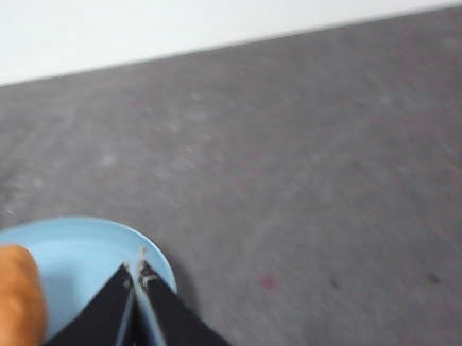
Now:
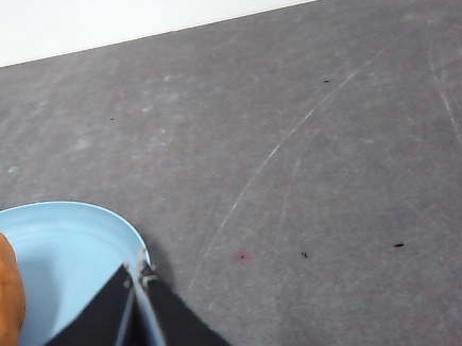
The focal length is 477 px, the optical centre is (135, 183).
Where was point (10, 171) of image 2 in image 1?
[36, 184]
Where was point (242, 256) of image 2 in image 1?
[269, 282]
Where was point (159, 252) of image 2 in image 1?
[184, 273]
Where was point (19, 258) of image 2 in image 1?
[43, 275]
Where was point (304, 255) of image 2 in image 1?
[333, 283]
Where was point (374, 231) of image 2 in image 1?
[408, 264]
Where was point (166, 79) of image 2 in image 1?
[194, 97]
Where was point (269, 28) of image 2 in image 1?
[300, 48]
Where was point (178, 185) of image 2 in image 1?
[204, 206]
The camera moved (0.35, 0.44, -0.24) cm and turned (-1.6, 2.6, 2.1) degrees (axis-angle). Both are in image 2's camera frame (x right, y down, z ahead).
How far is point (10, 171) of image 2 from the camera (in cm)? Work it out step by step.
Match in image 1: (36, 184)
Lens distortion: small
Corrected for the turn = (36, 184) rotated by (1.6, -2.6, -2.1) degrees = (13, 175)
Parallax in y = 175 − 171 = 4 px, too small to triangulate
Depth by eye ≈ 48.8 cm
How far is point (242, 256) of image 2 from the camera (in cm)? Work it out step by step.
Match in image 1: (269, 282)
Lens distortion: small
Corrected for the turn = (269, 282) rotated by (1.6, -2.6, -2.1) degrees = (249, 263)
Parallax in x = 249 − 242 = 7 px, too small to triangulate
Depth by eye ≈ 30.7 cm
